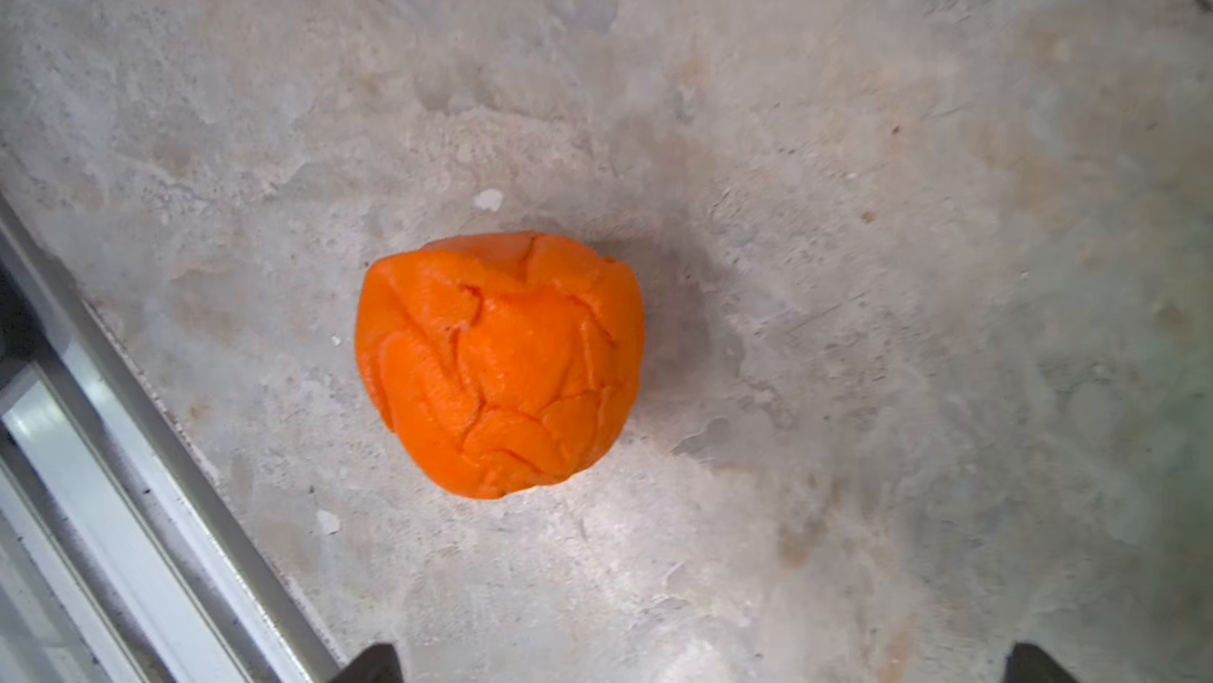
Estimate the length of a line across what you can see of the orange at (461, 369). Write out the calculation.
Real size: about 6.9 cm
Endpoints: (363, 380), (643, 351)
Size in the image = sqrt((643 - 363)^2 + (380 - 351)^2) = 281 px
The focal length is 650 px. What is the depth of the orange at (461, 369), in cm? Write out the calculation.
Depth = focal length * real size / size in the image = 650 * 6.9 / 281 = 16.0 cm
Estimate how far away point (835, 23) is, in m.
0.20
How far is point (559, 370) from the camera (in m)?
0.15
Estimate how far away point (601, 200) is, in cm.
20.8
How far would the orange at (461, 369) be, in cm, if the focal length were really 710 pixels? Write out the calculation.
Depth = focal length * real size / size in the image = 710 * 6.9 / 281 = 17.4 cm
